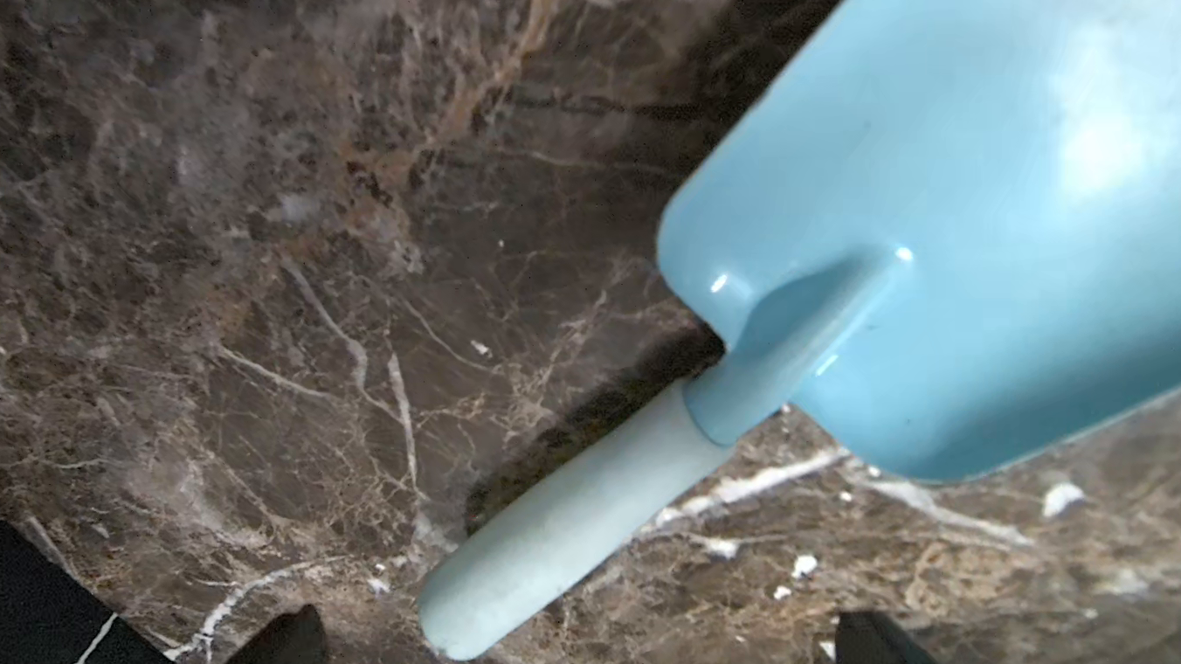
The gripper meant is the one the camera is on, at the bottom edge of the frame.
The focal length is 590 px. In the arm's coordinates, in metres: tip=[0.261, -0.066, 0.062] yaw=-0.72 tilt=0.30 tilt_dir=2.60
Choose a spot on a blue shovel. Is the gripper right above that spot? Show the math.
Blue shovel: pixel (1077, 154)
Spot straight below the gripper: (622, 483)
Gap right in the picture ≈ 0.060 m
Gap up in the picture ≈ 0.068 m
Picture right, in the arm's axes = (cos(yaw), sin(yaw)) = (cos(-0.72), sin(-0.72)) = (0.752, -0.659)
Picture up, in the arm's axes = (-sin(yaw), cos(yaw)) = (0.659, 0.752)
Move = gap right * picture right + gap up * picture up = 0.060 * (0.752, -0.659) + 0.068 * (0.659, 0.752) = (0.090, 0.012) m
Target = tip + move = (0.261, -0.066) + (0.090, 0.012) = (0.351, -0.054) m
Length of the move = sqrt(0.090^2 + 0.012^2) = 0.091 m
Lined up (within 0.02 m)? 0.091 >= 0.02, so no
